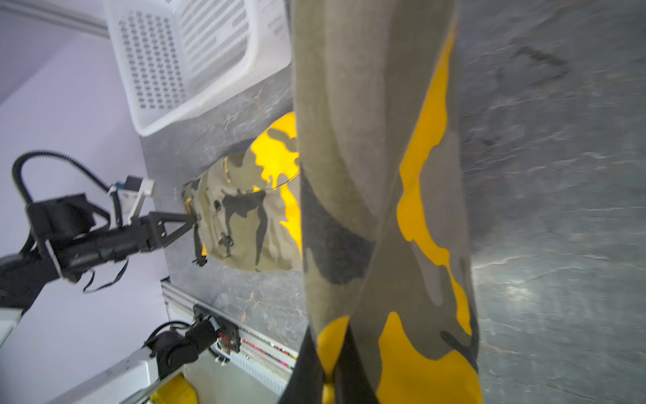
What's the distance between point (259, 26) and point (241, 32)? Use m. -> About 0.185 metres, straight-line.
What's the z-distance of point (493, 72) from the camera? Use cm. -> 21.1 centimetres or so.
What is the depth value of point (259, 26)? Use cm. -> About 22.1 centimetres.
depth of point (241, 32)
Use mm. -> Somewhere near 365 millimetres.
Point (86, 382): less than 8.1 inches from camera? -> Nope.
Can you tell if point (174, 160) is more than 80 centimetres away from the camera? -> Nope.
